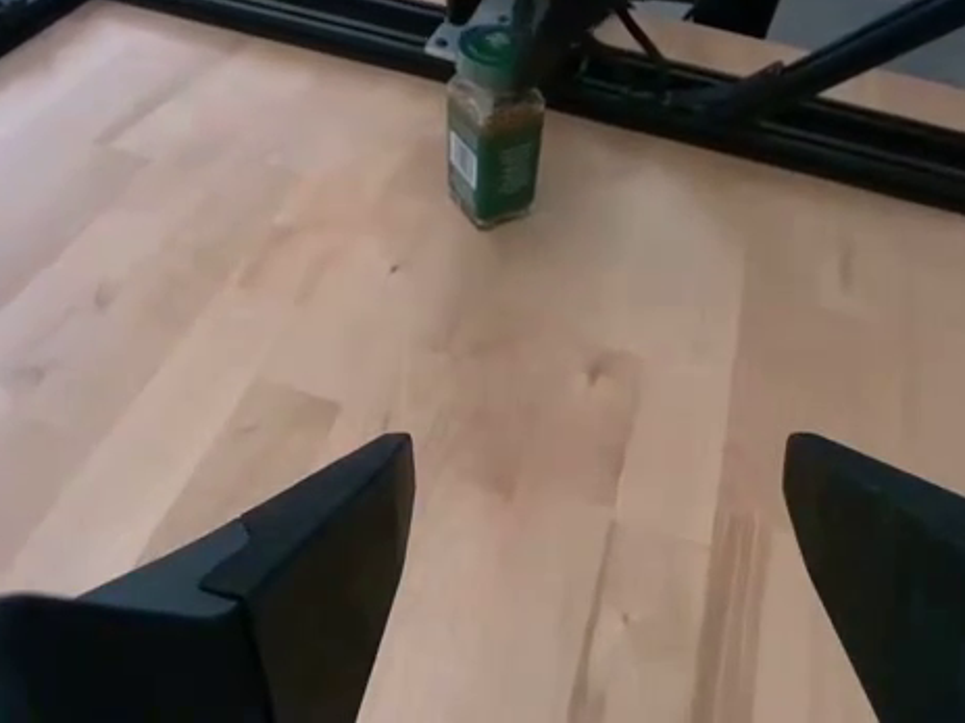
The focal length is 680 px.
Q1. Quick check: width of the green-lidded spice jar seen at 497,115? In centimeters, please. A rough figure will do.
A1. 5 centimeters.

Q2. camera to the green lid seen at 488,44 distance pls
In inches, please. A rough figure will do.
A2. 14 inches.

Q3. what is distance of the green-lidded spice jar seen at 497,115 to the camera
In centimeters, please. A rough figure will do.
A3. 36 centimeters.

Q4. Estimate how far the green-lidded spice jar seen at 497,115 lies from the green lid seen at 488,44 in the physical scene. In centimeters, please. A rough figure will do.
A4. 4 centimeters.

